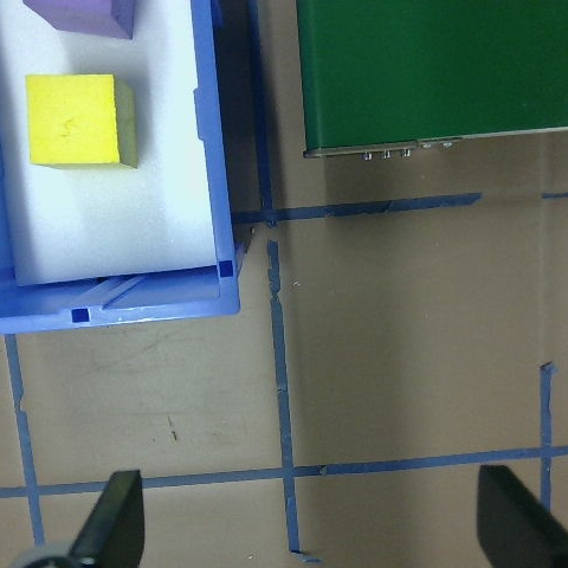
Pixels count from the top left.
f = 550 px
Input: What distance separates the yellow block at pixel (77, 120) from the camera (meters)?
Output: The depth is 0.375 meters.
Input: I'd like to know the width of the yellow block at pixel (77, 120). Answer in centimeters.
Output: I'd put it at 7.7 centimeters.
